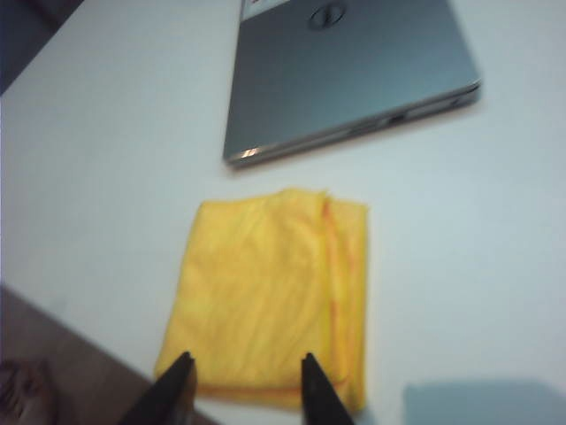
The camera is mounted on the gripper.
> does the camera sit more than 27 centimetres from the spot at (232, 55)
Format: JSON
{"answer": true}
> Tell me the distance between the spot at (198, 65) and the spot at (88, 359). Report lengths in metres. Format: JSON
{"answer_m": 0.369}
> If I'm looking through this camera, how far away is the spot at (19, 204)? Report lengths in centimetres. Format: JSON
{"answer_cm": 54.0}
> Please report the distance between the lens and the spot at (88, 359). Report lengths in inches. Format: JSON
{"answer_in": 13.7}
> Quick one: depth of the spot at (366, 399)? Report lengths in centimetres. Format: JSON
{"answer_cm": 23.9}
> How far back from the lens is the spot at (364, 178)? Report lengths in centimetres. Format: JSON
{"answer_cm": 32.2}
